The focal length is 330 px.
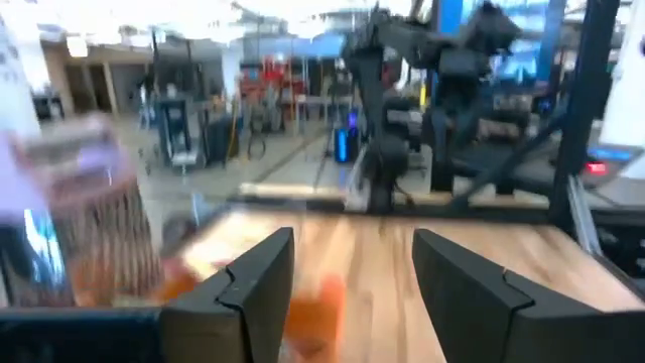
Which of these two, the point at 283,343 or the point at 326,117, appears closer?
the point at 283,343

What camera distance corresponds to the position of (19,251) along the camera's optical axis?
282 millimetres

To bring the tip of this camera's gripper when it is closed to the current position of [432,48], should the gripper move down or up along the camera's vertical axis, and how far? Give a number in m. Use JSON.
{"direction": "up", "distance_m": 0.225}

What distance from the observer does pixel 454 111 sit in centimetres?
43.4

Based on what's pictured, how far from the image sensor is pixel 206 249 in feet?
1.995

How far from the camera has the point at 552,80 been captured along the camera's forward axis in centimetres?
117.6

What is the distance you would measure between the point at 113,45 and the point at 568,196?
5.123 meters

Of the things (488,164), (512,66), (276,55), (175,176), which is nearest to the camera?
(488,164)

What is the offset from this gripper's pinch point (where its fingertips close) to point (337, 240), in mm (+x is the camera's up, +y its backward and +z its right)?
(-89, -521, 13)

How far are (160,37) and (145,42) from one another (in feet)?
0.727

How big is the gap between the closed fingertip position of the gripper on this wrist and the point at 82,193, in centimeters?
29.6

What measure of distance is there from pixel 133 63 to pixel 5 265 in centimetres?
486.9

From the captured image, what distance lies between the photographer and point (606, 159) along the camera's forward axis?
88.4cm

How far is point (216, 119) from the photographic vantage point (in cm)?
449.9

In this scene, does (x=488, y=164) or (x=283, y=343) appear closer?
(x=283, y=343)

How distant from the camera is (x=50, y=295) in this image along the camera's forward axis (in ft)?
0.956

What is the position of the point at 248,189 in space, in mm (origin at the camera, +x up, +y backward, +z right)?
(-12, -900, -212)

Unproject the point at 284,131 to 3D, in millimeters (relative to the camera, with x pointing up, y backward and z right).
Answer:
(790, -4873, -604)

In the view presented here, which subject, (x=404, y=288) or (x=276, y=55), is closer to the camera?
(x=404, y=288)

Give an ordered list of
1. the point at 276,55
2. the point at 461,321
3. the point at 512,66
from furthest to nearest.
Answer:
1. the point at 276,55
2. the point at 512,66
3. the point at 461,321

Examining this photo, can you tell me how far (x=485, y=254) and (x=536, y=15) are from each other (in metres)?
0.991

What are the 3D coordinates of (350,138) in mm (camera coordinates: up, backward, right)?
(578, -4112, 314)

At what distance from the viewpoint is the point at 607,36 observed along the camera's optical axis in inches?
22.07

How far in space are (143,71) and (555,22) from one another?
4.636 m

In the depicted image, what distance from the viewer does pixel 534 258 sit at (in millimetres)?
550

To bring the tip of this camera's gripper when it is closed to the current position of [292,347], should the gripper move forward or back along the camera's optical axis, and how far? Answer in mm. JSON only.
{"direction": "forward", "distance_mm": 242}

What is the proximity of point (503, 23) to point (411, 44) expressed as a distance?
5.58 inches
